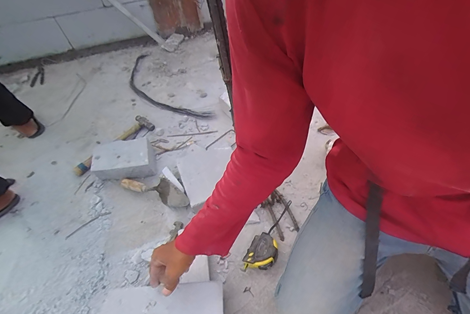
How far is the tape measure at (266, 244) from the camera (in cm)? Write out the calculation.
Endpoints: (290, 200), (253, 268)
Real span ≈ 22.5 cm
Span in pixels = √((290 - 253)² + (268 - 200)²) = 77 px
Focal length ≈ 240 px
Distance = focal length × real span / span in pixels = 240 × 22.5 / 77 = 70.1 cm
